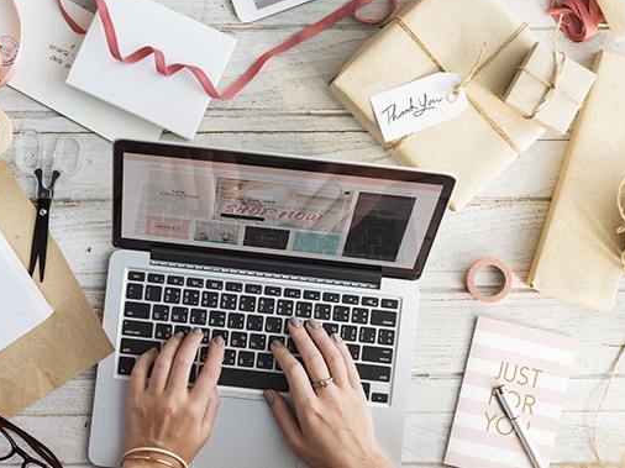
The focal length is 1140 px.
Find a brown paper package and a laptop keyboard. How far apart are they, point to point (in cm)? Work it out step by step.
Brown paper package: at (598, 179), depth ≈ 114.4 cm
Laptop keyboard: at (256, 324), depth ≈ 113.2 cm
Difference across the image ≈ 37.4 cm
Depth difference = 114.4 − 113.2 = 1.2 cm
Straight-line distance = √(difference across the image² + depth difference²) = √(37.4² + 1.2²) = 37.4 cm
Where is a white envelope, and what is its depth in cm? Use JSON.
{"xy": [52, 57], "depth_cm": 114.6}
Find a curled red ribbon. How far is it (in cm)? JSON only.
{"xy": [570, 15], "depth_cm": 114.9}
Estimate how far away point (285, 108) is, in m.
1.154
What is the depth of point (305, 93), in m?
1.154
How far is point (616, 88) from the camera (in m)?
1.138
